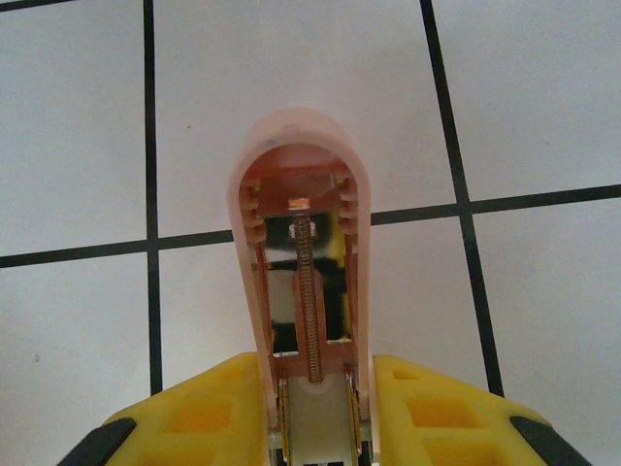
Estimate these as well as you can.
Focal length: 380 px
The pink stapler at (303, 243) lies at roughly 7.6 cm from the camera.
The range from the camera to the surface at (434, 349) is 11.1 cm.
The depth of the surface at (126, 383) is 11.8 cm.
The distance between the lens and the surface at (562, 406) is 10.6 cm.
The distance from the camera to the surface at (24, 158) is 13.5 cm.
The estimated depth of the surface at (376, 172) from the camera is 12.3 cm.
